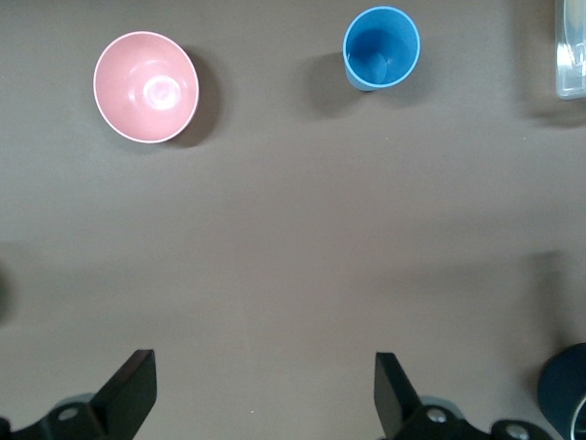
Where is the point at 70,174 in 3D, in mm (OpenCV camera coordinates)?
(-333, -67, 557)

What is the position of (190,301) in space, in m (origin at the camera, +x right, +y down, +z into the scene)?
(-0.159, 0.127, 0.580)

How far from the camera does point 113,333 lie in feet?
1.95

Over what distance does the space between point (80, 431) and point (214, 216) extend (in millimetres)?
467

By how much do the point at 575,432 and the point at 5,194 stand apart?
92.2 cm

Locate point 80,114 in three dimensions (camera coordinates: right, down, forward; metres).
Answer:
(-0.308, -0.153, 0.542)

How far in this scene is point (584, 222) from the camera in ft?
1.75

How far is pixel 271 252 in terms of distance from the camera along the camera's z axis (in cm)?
56.0

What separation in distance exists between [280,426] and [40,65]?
661mm

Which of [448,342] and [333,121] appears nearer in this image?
[333,121]

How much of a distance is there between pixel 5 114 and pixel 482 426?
0.88 m

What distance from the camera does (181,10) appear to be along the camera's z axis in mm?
513

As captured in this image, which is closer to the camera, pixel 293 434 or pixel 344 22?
pixel 344 22

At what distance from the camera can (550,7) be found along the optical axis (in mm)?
490

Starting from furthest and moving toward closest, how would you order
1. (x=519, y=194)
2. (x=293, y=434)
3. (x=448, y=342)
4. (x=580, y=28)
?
1. (x=293, y=434)
2. (x=448, y=342)
3. (x=519, y=194)
4. (x=580, y=28)

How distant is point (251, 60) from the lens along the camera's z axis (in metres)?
0.52

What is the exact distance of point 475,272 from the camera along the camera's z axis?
552 millimetres

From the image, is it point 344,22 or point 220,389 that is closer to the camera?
point 344,22

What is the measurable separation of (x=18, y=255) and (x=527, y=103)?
784 millimetres

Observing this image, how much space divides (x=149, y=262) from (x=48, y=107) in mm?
267

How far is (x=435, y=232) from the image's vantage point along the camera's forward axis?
54.4cm

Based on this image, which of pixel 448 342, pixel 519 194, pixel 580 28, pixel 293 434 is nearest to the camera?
pixel 580 28

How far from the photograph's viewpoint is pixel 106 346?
600 millimetres
